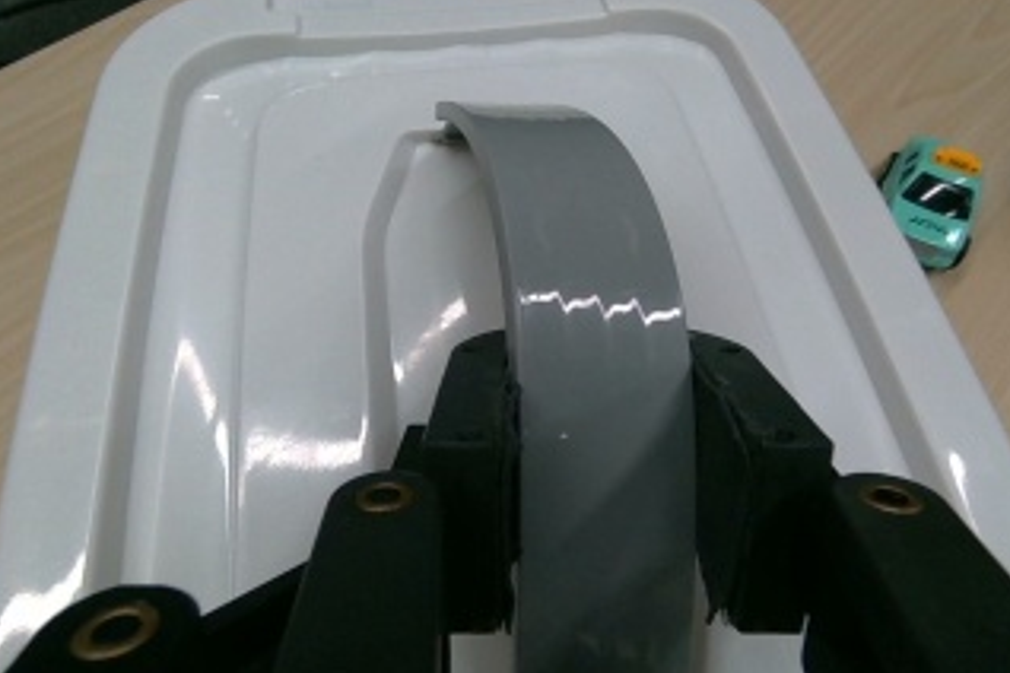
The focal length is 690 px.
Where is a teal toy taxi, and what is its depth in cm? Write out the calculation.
Location: (932, 176)
Edge pixels: (930, 138), (930, 268)
Size in pixels = 268 - 138 = 130 px
Physical size ≈ 6.1 cm
Distance from the camera = focal length * physical size / size in pixels = 690 * 6.1 / 130 = 32.4 cm
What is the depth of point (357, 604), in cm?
5.8
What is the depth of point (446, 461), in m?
0.078
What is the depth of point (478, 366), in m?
0.100
